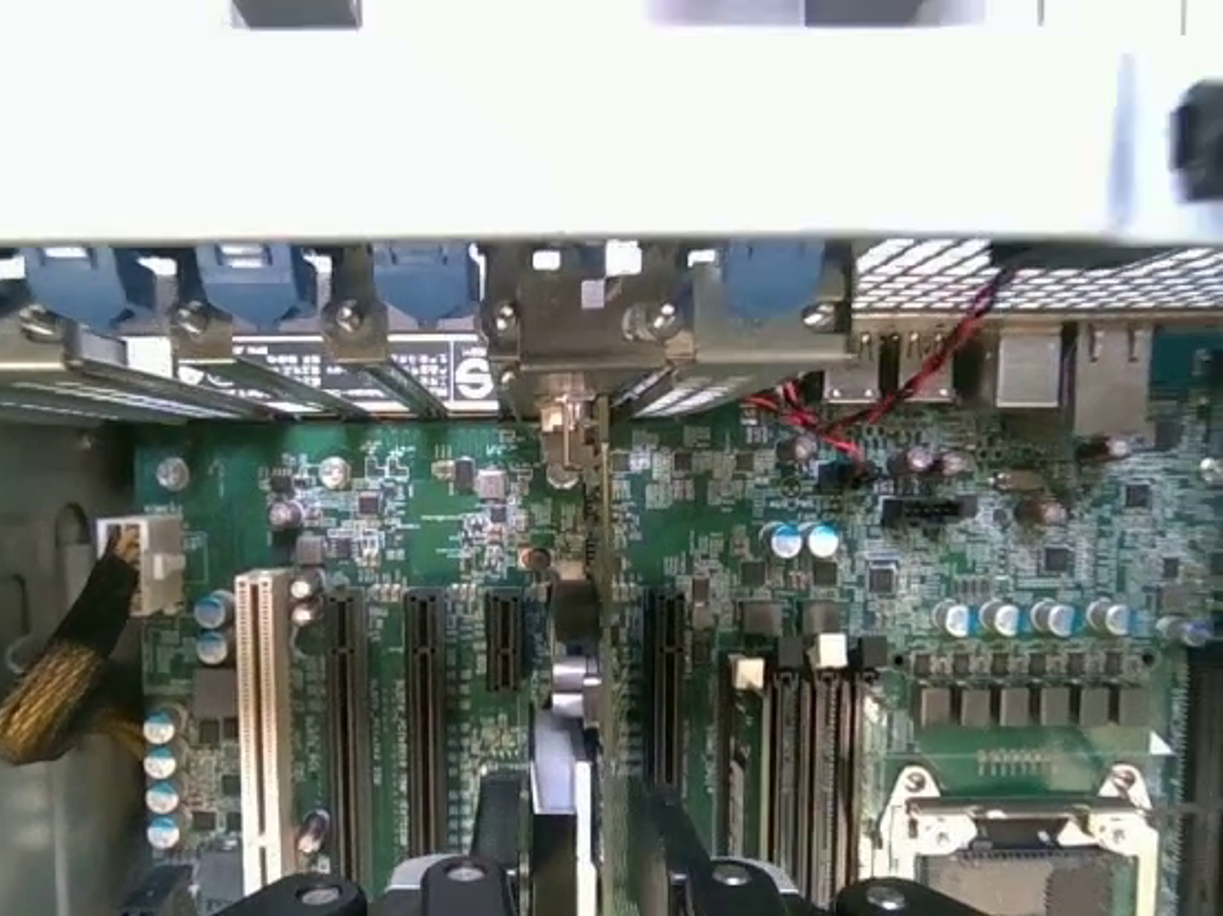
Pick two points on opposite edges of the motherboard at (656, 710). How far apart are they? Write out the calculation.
Actual size ≈ 27.2 cm
Opposite edges: (145, 759), (1187, 661)
Size in pixels = √((1187 − 145)² + (759 − 661)²) = 1047 px
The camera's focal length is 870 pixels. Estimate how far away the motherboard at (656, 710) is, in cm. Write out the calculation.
Distance from the camera = focal length × actual size / size in pixels = 870 × 27.2 / 1047 = 22.6 cm
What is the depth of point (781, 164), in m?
0.070
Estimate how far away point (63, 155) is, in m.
0.069
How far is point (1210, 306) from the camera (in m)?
0.184
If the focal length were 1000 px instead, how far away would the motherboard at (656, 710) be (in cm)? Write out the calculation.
Distance from the camera = focal length × actual size / size in pixels = 1000 × 27.2 / 1047 = 26.0 cm
